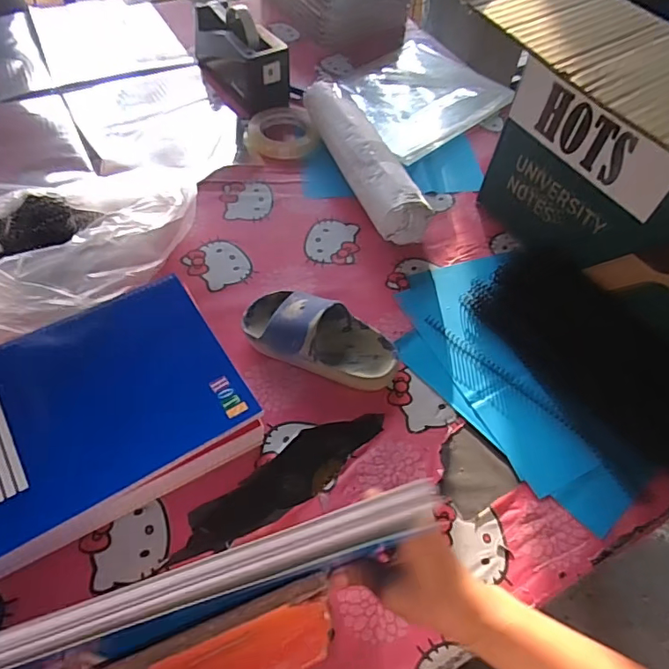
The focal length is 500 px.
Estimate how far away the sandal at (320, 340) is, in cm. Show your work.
Edges: (246, 308), (399, 366)
Actual span ≈ 17.8 cm
Apparent span = √((399 - 246)² + (366 - 308)²) = 164 px
Depth = focal length · actual span / apparent span = 500 · 17.8 / 164 = 54.3 cm
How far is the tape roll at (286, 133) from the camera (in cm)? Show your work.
Edges: (245, 136), (318, 136)
Actual span ≈ 11.7 cm
Apparent span = 318 - 245 = 73 px
Depth = focal length · actual span / apparent span = 500 · 11.7 / 73 = 80.1 cm
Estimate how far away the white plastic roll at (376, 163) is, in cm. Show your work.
Edges: (313, 83), (419, 242)
Actual span ≈ 27.4 cm
Apparent span = √((419 - 313)² + (242 - 83)²) = 191 px
Depth = focal length · actual span / apparent span = 500 · 27.4 / 191 = 71.7 cm
